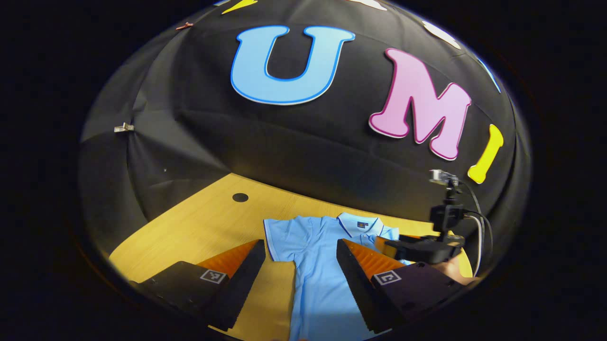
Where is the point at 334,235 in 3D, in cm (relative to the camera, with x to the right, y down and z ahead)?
(7.5, 19.3, 38.7)

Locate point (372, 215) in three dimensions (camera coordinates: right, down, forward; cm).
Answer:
(24.4, 17.8, 51.9)

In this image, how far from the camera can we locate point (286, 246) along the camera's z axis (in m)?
0.32

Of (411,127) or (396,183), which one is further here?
(396,183)

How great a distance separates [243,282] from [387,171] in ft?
1.47

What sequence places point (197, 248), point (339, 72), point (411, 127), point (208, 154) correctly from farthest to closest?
point (208, 154), point (411, 127), point (339, 72), point (197, 248)

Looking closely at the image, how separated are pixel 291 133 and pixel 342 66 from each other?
244 mm

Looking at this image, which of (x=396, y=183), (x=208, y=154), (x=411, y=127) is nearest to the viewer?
(x=411, y=127)

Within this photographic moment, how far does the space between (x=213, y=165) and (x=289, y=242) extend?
451 mm

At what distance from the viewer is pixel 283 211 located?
45.4 centimetres

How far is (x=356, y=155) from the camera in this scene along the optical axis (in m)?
0.40

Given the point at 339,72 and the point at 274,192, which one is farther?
the point at 274,192

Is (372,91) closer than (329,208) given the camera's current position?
Yes

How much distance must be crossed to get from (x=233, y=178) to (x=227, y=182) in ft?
0.12

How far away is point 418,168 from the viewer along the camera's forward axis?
1.243ft

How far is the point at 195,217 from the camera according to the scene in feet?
1.04

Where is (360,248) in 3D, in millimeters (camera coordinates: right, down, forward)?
(49, 78, 119)

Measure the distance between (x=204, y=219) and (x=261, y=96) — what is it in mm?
393

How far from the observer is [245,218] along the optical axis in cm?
38.1

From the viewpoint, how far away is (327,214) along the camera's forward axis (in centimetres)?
48.5

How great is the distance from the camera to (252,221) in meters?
0.38

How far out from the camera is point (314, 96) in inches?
12.50
